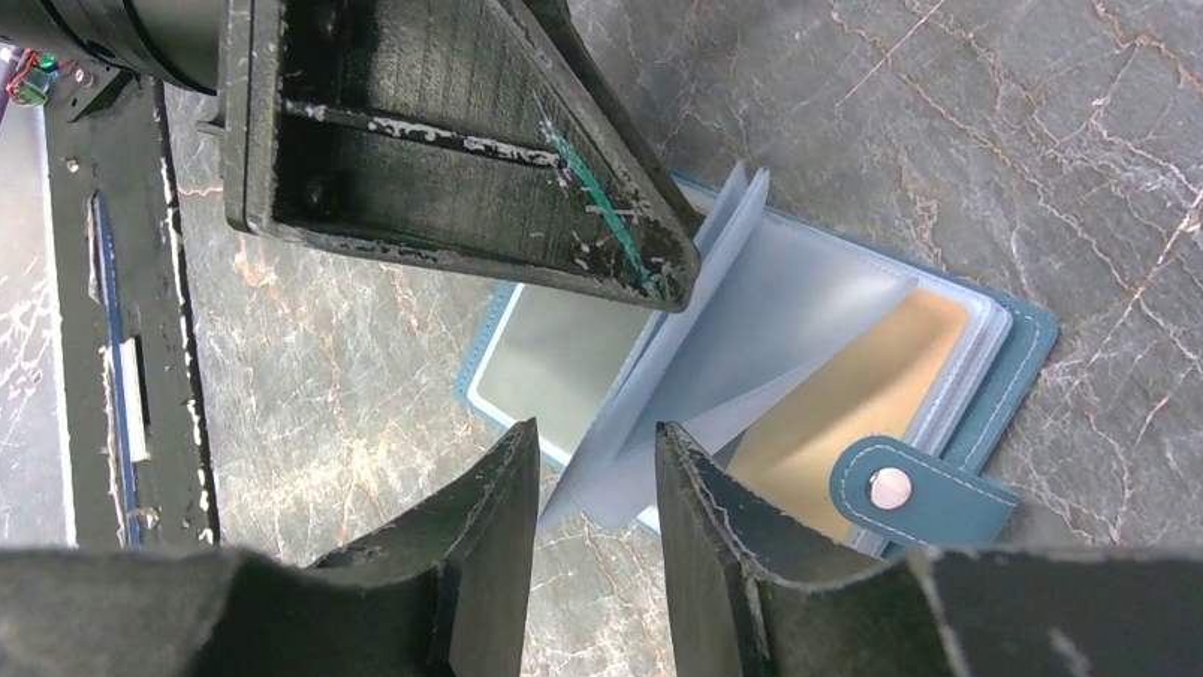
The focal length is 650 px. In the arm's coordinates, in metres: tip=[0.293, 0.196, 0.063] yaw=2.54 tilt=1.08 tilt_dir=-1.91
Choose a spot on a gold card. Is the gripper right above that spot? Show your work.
Gold card: at (859, 397)
Where the gripper would land: (642, 436)
Error right in the picture ≈ 0.054 m
Error up in the picture ≈ 0.009 m
Picture right, in the arm's axes = (cos(yaw), sin(yaw)) = (cos(2.54), sin(2.54)) = (-0.824, 0.566)
Picture up, in the arm's axes = (-sin(yaw), cos(yaw)) = (-0.566, -0.824)
Move = error right * picture right + error up * picture up = 0.054 * (-0.824, 0.566) + 0.009 * (-0.566, -0.824) = (-0.050, 0.023) m
Goal = tip + move = (0.293, 0.196) + (-0.050, 0.023) = (0.243, 0.219) m
Length of the move = sqrt((-0.050)^2 + 0.023^2) = 0.055 m
Lined up (within 0.02 m)? 0.055 >= 0.02, so no
